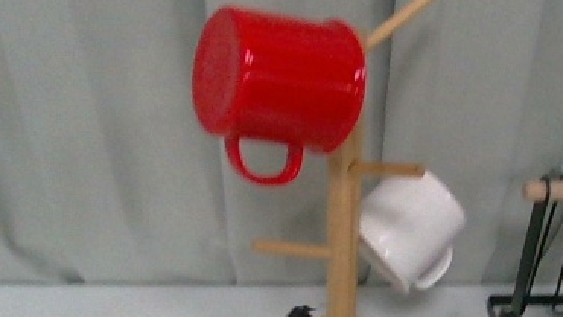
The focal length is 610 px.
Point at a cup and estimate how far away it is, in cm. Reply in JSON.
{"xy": [279, 80], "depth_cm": 29.2}
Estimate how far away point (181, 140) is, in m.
0.46
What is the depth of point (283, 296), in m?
0.57
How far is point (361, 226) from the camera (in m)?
0.41
